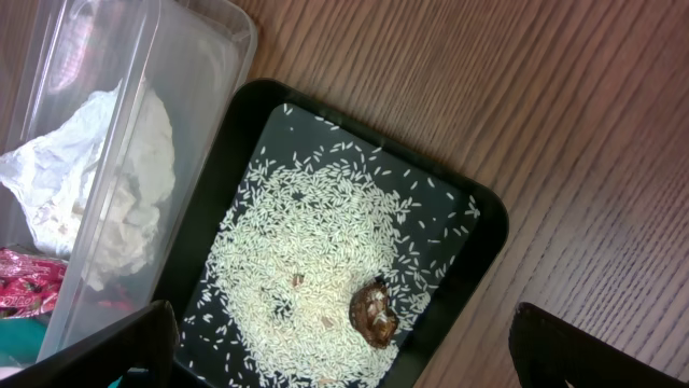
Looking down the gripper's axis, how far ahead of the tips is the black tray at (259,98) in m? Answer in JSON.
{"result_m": 0.171}
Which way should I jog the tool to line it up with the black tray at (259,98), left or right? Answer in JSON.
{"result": "left"}
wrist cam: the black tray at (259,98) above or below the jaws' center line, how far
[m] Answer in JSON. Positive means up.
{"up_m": 0.031}
